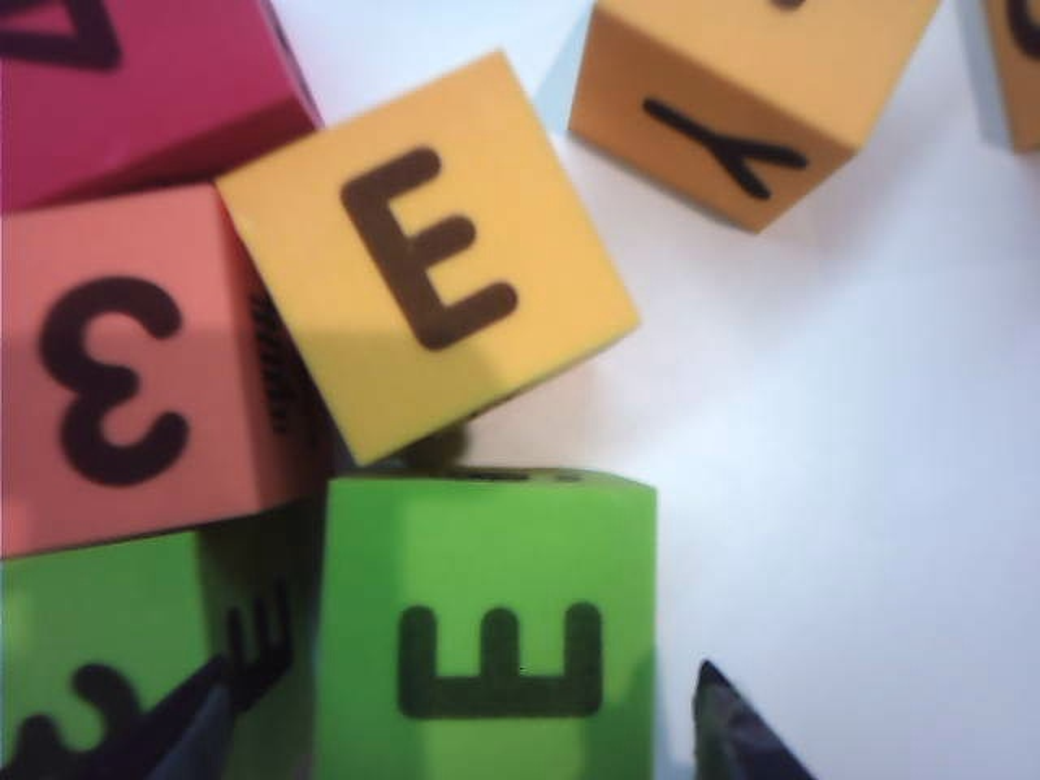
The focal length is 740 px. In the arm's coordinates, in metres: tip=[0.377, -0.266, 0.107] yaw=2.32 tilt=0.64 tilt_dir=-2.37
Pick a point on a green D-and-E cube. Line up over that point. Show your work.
Green D-and-E cube: pixel (485, 641)
Spot straight below the gripper: (472, 658)
Gap right in the picture ≈ 0.001 m
Gap up in the picture ≈ 0.003 m
Picture right, in the arm's axes = (cos(yaw), sin(yaw)) = (cos(2.32), sin(2.32)) = (-0.681, 0.732)
Picture up, in the arm's axes = (-sin(yaw), cos(yaw)) = (-0.732, -0.681)
Move = gap right × picture right + gap up × picture up = 0.001 × (-0.681, 0.732) + 0.003 × (-0.732, -0.681) = (-0.003, -0.001) m
Goal = tip + move = (0.377, -0.266) + (-0.003, -0.001) = (0.374, -0.267) m
Distance to move = √((-0.003)² + (-0.001)²) = 0.003 m
Lined up before the move (within 0.02 m)? 0.003 < 0.02, so yes
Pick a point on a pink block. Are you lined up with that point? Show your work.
Pink block: pixel (160, 410)
Spot straight below the gripper: (472, 658)
Gap right in the picture ≈ -0.047 m
Gap up in the picture ≈ 0.036 m
Picture right, in the arm's axes = (cos(yaw), sin(yaw)) = (cos(2.32), sin(2.32)) = (-0.681, 0.732)
Picture up, in the arm's axes = (-sin(yaw), cos(yaw)) = (-0.732, -0.681)
Move = gap right × picture right + gap up × picture up = -0.047 × (-0.681, 0.732) + 0.036 × (-0.732, -0.681) = (0.006, -0.059) m
Goal = tip + move = (0.377, -0.266) + (0.006, -0.059) = (0.383, -0.325) m
Distance to move = √(0.006² + (-0.059)²) = 0.059 m
Lined up (within 0.02 m)? 0.059 ≥ 0.02, so no
